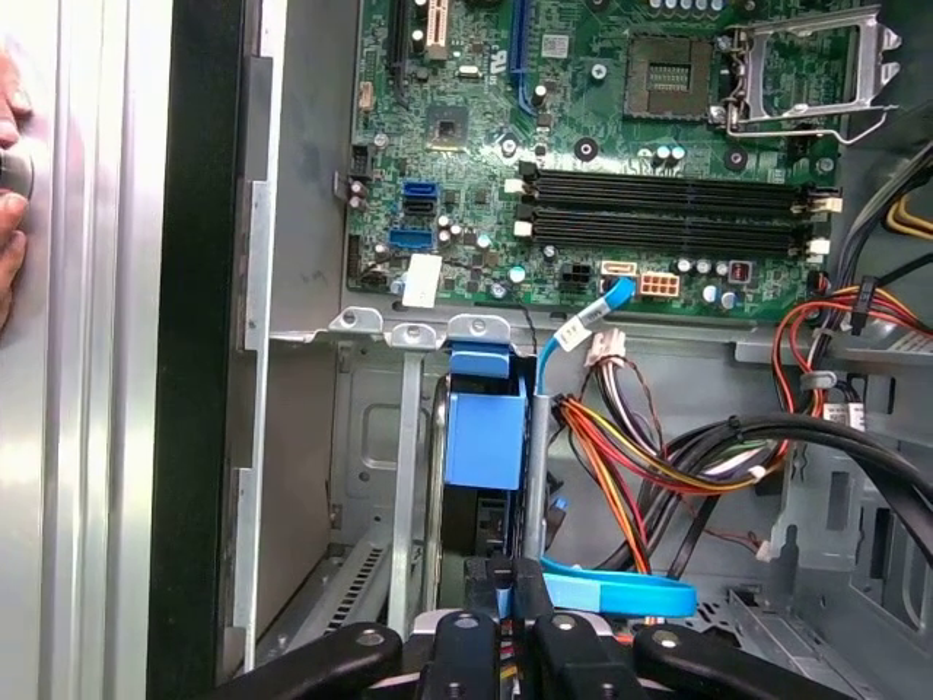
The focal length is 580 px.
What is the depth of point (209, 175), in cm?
14.5
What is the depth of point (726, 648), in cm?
10.4
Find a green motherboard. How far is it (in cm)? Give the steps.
Position in the image: (607, 86)
Edges: (352, 136), (834, 162)
Apparent span = √((834 - 352)² + (162 - 136)²) = 483 px
Actual span ≈ 24.4 cm
Depth = focal length × actual span / apparent span = 580 × 24.4 / 483 = 29.3 cm
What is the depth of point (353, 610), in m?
0.235
